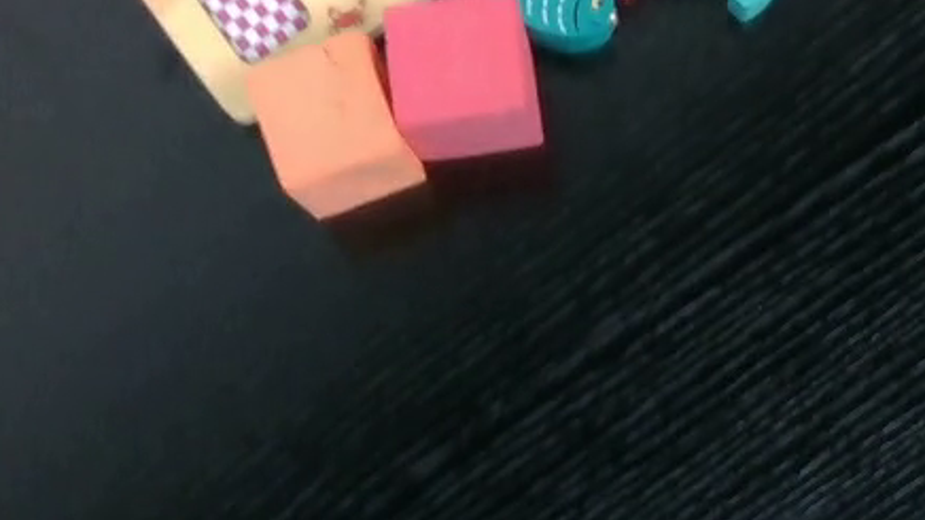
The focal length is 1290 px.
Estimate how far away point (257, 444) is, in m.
0.37
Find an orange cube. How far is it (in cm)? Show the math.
Location: (334, 126)
Opposite edges: (305, 48), (362, 206)
Apparent size = √((362 − 305)² + (206 − 48)²) = 168 px
True size ≈ 4.7 cm
Depth = focal length × true size ÷ apparent size = 1290 × 4.7 ÷ 168 = 36.1 cm
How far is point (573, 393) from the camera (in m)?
0.36
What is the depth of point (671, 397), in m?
0.36
